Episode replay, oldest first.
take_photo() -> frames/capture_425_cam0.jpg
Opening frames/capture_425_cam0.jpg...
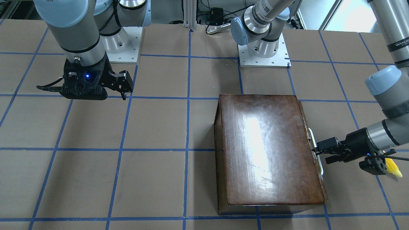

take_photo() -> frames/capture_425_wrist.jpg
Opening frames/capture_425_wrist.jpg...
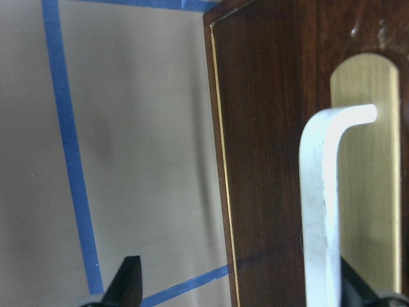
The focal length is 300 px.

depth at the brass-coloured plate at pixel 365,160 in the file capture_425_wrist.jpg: 132 mm.
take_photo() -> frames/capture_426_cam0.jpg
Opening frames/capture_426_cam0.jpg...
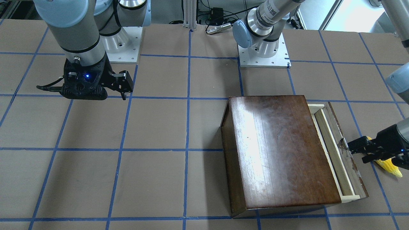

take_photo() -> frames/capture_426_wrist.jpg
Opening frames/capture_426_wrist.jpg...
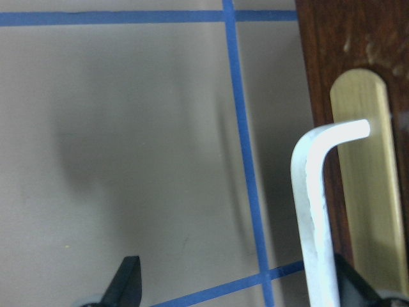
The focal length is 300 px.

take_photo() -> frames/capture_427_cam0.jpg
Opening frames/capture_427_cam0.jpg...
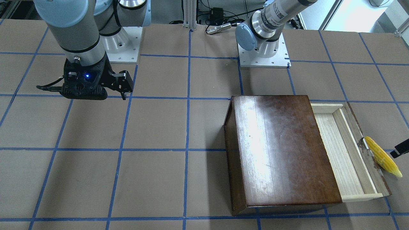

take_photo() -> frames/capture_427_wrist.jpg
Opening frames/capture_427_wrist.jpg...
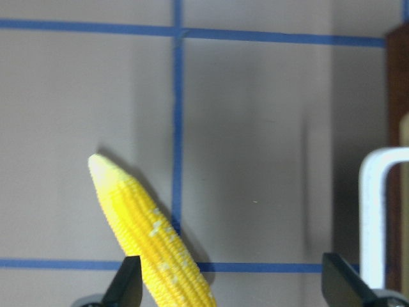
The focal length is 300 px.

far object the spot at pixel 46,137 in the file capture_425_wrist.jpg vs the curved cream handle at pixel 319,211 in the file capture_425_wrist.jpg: The spot at pixel 46,137 in the file capture_425_wrist.jpg.
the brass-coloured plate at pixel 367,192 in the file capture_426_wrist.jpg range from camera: 140 mm.
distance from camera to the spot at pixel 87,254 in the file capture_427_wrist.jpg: 304 mm.
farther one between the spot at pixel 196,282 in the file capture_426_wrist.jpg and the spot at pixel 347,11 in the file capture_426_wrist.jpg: The spot at pixel 196,282 in the file capture_426_wrist.jpg.
